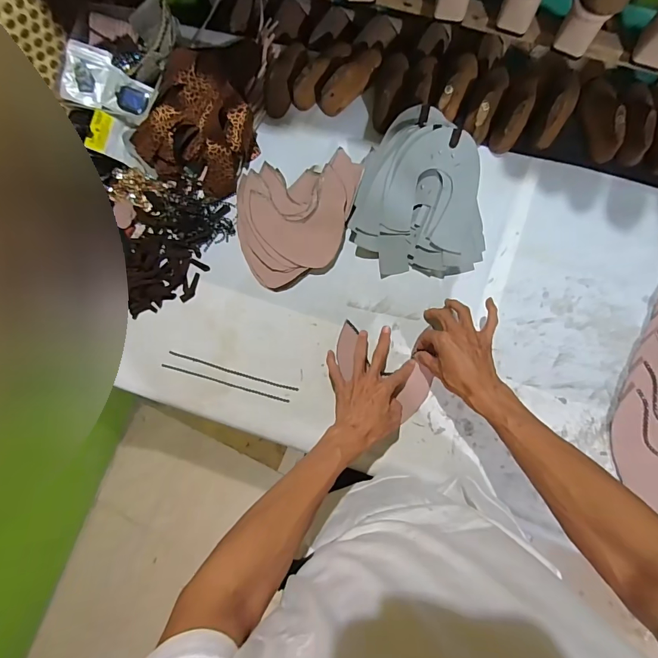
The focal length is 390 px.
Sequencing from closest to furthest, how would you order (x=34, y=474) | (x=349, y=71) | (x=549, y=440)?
(x=549, y=440) → (x=349, y=71) → (x=34, y=474)

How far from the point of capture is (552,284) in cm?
62.5

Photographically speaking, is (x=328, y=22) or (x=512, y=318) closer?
(x=512, y=318)

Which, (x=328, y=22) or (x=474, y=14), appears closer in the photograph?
(x=474, y=14)

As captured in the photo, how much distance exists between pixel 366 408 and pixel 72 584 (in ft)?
4.971

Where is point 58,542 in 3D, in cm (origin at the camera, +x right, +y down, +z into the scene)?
(-98.6, 77.8, 141.7)

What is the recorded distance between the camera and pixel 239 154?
0.681 metres

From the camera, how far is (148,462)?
4.863 ft

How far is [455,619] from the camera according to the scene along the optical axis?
0.255 meters

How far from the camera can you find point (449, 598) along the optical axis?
11.09 inches

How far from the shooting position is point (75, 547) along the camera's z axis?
1.433 metres

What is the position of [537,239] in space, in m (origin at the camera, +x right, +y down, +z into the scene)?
(0.337, -0.145, 0.630)

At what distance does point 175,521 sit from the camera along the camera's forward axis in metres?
1.485

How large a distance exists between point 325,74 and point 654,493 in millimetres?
837

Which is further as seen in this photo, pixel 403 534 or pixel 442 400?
pixel 442 400

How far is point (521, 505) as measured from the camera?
0.612 meters

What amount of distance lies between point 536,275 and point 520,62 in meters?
0.507

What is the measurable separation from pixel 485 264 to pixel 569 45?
0.309 meters

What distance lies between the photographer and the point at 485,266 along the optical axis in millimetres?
639

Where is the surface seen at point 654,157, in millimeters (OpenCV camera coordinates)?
(516, -272, 617)

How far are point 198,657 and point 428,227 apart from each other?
0.575m

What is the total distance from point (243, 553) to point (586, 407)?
21.16 inches

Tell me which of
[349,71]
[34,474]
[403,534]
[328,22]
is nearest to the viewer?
[403,534]
